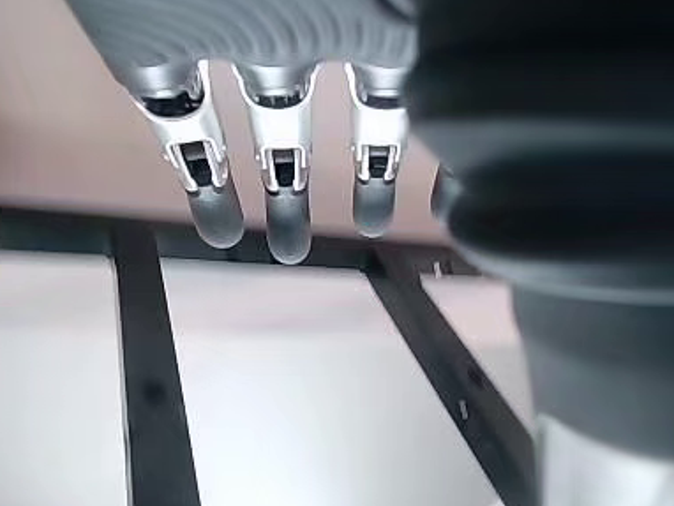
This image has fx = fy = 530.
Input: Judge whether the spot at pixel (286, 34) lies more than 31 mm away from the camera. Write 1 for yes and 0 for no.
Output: 1
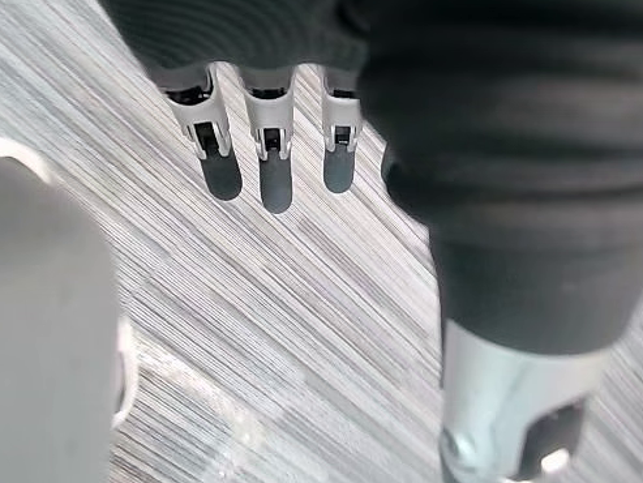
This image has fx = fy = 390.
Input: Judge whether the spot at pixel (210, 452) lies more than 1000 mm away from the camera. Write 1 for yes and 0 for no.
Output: 0
